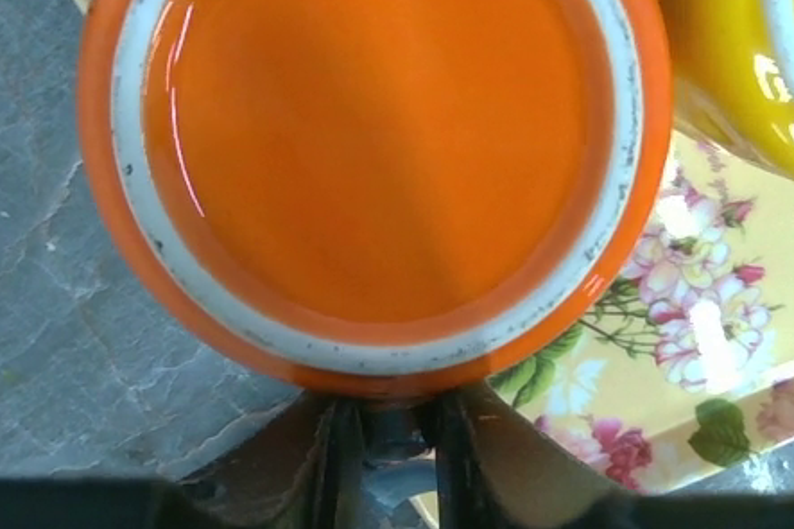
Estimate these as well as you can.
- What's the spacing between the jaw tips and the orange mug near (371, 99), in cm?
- The orange mug near (371, 99) is 6.7 centimeters away.
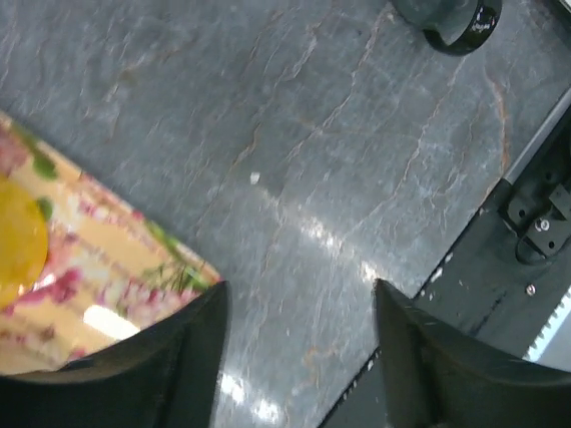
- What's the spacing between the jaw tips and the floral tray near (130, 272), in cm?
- The floral tray near (130, 272) is 14.4 centimeters away.
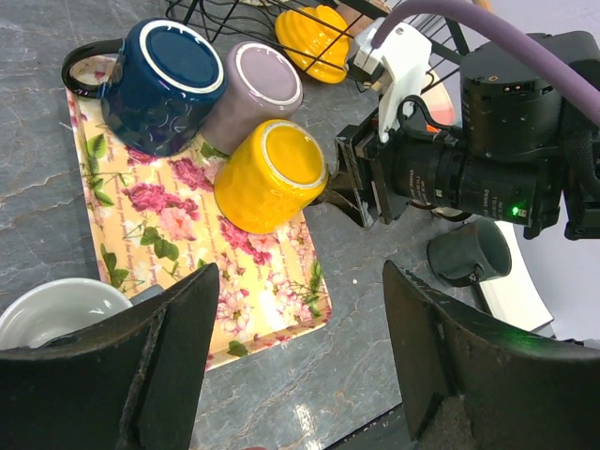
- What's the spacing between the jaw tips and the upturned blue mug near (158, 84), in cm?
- The upturned blue mug near (158, 84) is 20.8 centimeters away.
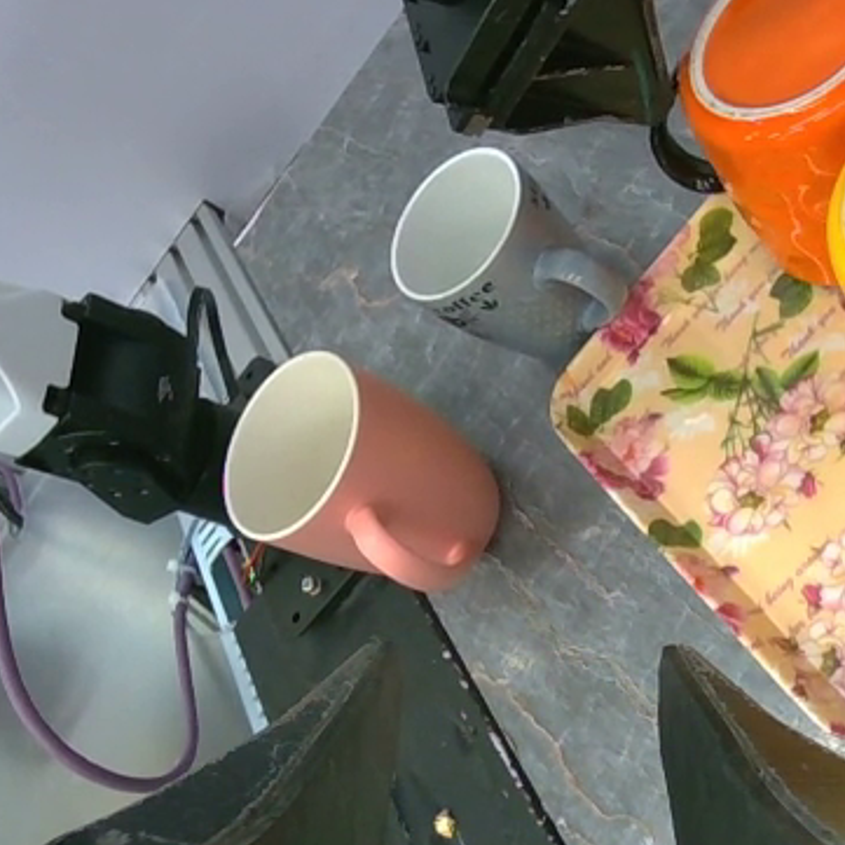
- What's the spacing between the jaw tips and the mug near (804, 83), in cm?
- The mug near (804, 83) is 22.0 centimeters away.
